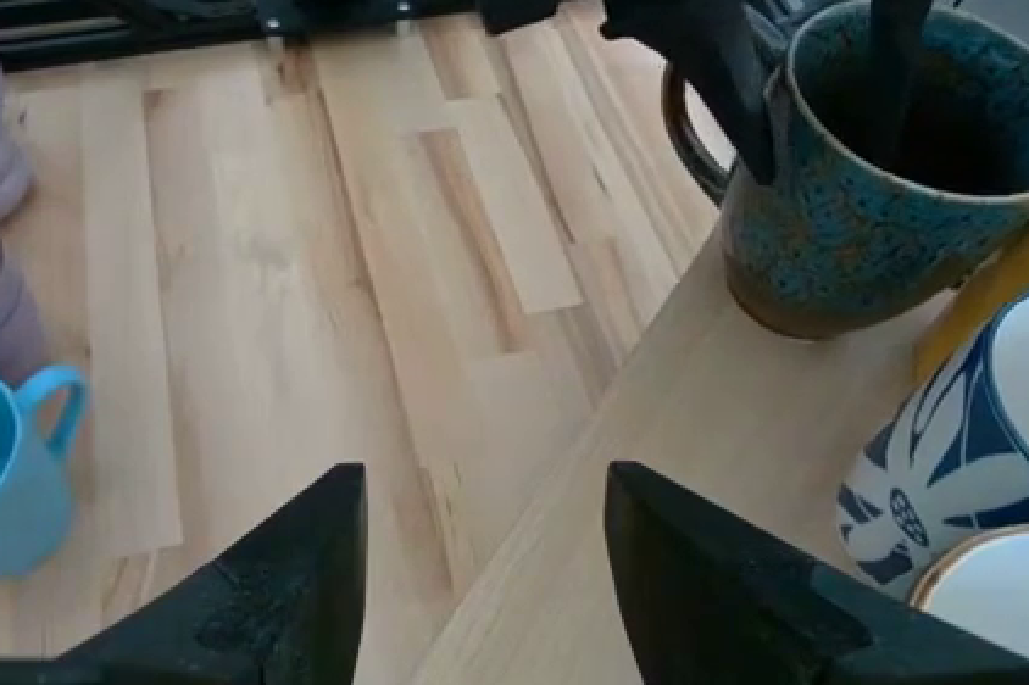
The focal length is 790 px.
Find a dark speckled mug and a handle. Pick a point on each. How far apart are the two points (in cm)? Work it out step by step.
Dark speckled mug: pixel (857, 237), depth ~ 27.4 cm
Handle: pixel (62, 376), depth ~ 39.7 cm
Offset in the image plane ~ 33.8 cm
Depth offset = 39.7 - 27.4 = 12.3 cm
Distance = sqrt(offset in the image plane**2 + depth offset**2) = sqrt(33.8**2 + 12.3**2) = 36.0 cm
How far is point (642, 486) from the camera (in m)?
0.096
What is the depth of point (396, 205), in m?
0.569
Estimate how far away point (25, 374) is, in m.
0.448
